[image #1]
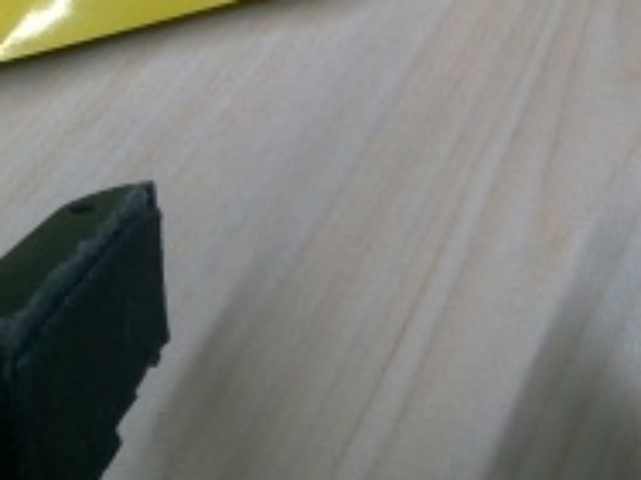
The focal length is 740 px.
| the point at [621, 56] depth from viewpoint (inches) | 5.4 |
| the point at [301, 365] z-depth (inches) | 4.5 |
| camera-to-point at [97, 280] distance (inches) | 3.0 |
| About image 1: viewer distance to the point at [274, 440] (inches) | 4.4 |
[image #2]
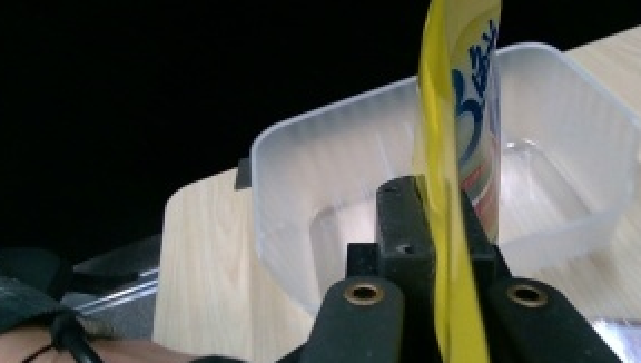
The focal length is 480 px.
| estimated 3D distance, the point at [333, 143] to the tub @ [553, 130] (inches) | 7.0 |
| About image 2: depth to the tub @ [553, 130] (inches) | 14.6 |
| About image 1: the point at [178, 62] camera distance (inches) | 5.3 |
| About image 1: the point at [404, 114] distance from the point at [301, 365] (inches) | 1.9 |
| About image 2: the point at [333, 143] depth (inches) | 15.2 |
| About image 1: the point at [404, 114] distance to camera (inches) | 5.2 |
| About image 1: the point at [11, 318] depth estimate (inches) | 2.6 |
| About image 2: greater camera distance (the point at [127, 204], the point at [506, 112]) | point at [127, 204] |
